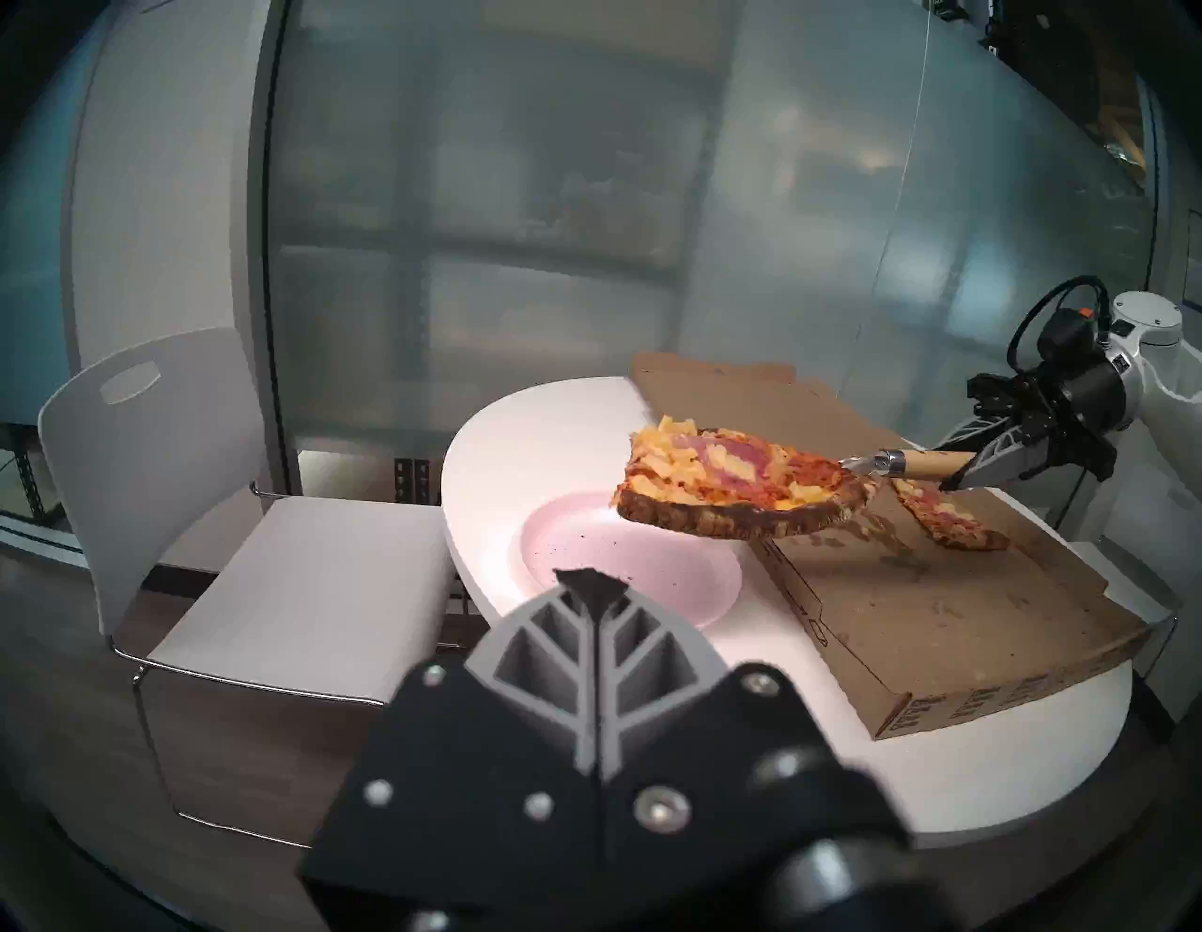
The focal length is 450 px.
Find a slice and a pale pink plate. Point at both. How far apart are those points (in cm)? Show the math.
Slice: pixel (707, 483), depth ≈ 26.6 cm
Pale pink plate: pixel (690, 574), depth ≈ 38.6 cm
Gap across the image ≈ 8.4 cm
Depth gap = 38.6 - 26.6 = 12.0 cm
Total distance = √(gap across the image² + depth gap²) = √(8.4² + 12.0²) = 14.6 cm
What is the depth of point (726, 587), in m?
0.37
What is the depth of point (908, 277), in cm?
101.4
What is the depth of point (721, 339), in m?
1.05
